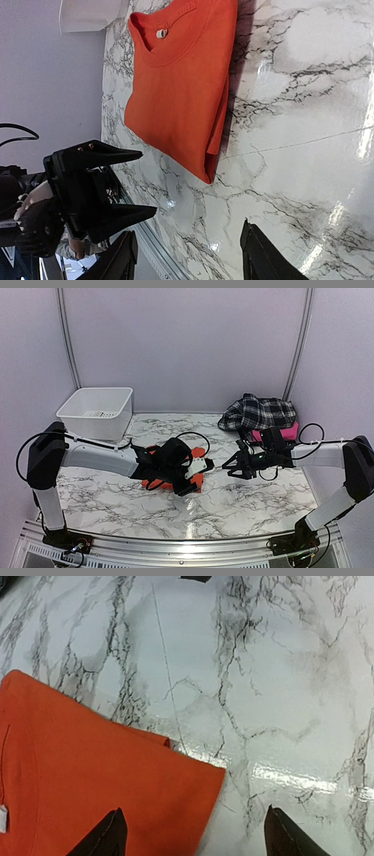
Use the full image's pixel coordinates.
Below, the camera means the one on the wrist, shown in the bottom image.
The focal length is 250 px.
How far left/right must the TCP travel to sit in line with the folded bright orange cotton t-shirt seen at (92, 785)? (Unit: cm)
7.0 cm to the left.
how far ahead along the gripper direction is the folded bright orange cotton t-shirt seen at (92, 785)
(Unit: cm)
5.2 cm.
